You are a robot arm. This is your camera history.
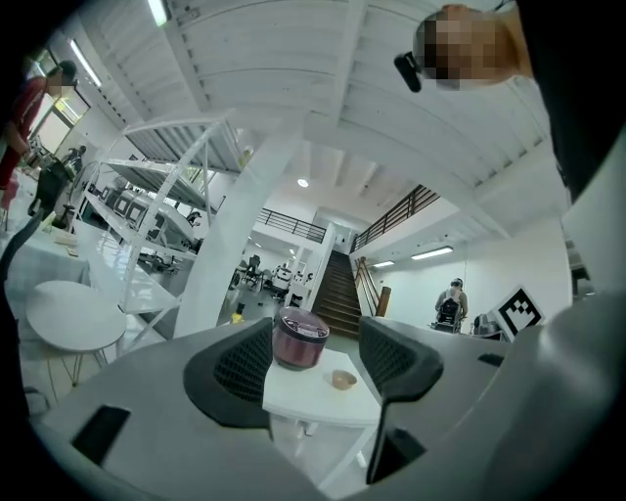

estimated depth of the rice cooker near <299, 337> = 51 centimeters.
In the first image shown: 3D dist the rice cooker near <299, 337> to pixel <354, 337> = 283 centimeters.
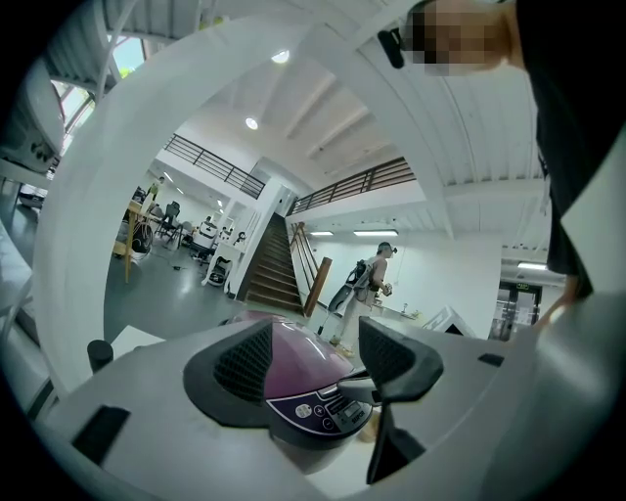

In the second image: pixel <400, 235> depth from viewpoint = 319 centimeters.
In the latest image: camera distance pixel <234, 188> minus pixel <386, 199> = 276 centimeters.
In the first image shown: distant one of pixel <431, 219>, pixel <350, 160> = Pixel <350, 160>.
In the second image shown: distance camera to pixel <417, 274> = 257 centimeters.
